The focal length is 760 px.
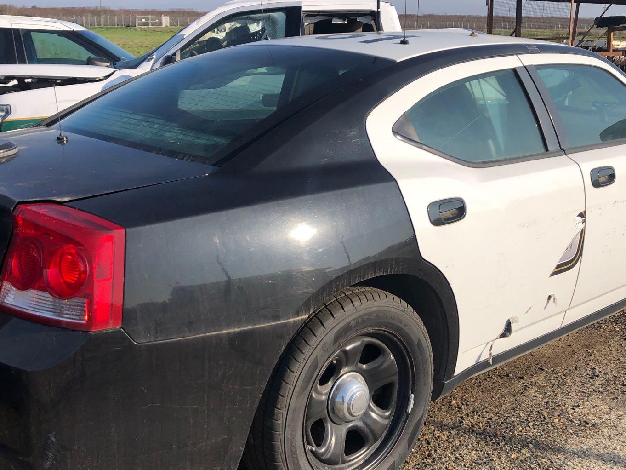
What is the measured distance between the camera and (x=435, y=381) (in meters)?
2.99

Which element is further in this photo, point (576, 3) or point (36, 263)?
point (576, 3)

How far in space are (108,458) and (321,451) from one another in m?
0.79

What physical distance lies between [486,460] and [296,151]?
1467 millimetres

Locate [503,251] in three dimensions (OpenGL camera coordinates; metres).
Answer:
(0.75, -0.07, -2.96)

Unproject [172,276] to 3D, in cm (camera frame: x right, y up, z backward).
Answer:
(-40, -12, -213)

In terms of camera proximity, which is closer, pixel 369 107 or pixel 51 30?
pixel 369 107

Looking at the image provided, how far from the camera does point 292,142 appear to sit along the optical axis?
2.55m

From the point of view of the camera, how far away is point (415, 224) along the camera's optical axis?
104 inches

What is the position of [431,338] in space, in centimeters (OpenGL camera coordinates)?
(45, -40, -291)

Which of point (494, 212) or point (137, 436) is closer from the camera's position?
point (137, 436)

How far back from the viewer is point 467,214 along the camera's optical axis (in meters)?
2.81

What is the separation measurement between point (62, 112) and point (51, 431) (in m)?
1.86

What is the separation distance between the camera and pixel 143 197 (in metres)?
2.23

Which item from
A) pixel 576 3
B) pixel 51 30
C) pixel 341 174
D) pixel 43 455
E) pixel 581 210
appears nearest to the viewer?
pixel 43 455

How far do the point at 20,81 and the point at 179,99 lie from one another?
449cm

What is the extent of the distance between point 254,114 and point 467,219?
2.88 feet

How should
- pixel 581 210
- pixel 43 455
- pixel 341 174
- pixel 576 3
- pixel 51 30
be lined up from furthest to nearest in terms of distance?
1. pixel 576 3
2. pixel 51 30
3. pixel 581 210
4. pixel 341 174
5. pixel 43 455

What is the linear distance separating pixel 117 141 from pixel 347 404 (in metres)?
1.27

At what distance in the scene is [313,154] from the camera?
2556 mm

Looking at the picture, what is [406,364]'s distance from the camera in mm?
2776

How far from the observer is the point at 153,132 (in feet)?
9.38

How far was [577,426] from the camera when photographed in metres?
3.30
